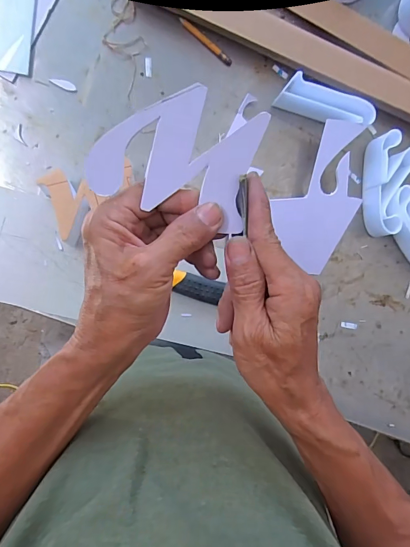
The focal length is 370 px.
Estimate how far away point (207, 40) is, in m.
0.488
